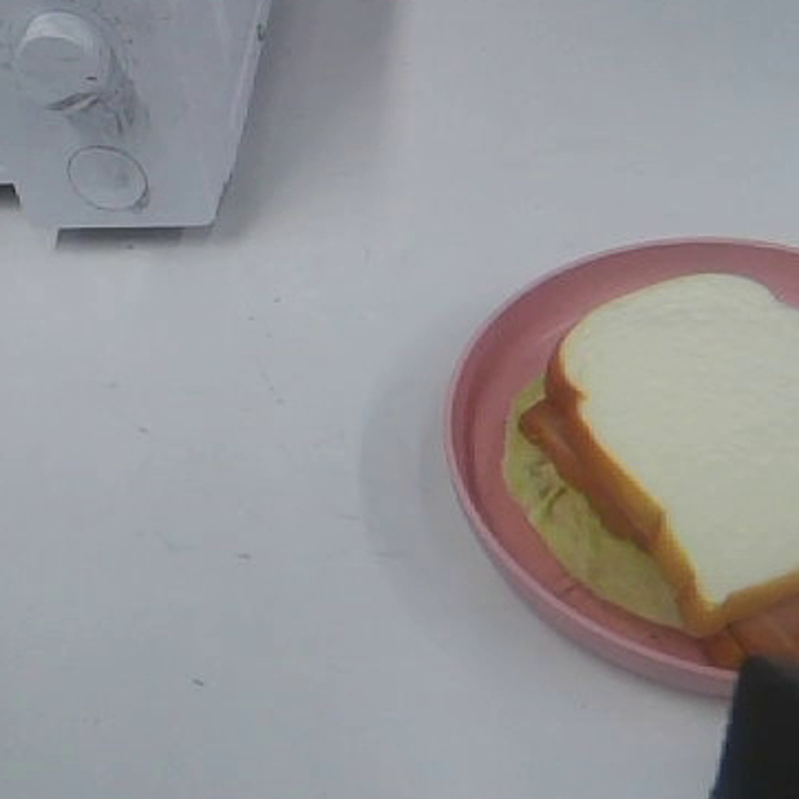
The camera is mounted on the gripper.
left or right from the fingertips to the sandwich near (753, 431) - Right
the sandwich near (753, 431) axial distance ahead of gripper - 25.1 cm
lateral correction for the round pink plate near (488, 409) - Right
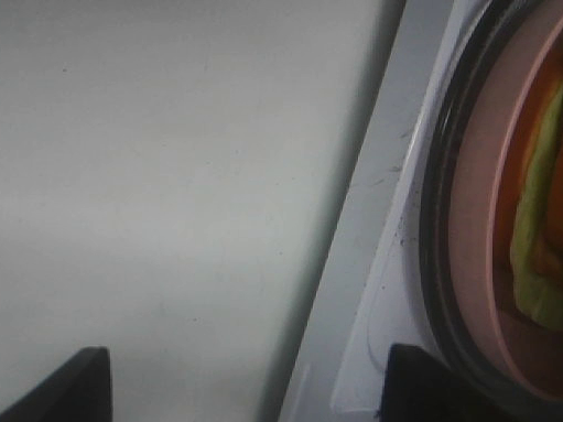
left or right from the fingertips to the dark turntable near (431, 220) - Right
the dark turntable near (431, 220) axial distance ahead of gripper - 11.9 cm
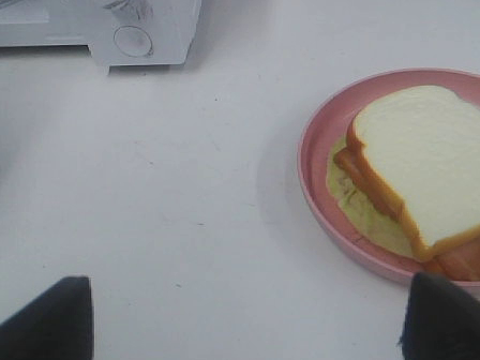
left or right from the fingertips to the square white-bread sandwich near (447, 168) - Right
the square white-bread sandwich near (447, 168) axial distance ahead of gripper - 24.7 cm
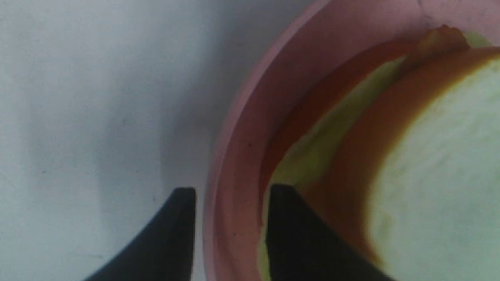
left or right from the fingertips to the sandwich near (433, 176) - Right
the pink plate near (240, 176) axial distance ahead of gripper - 4.1 cm
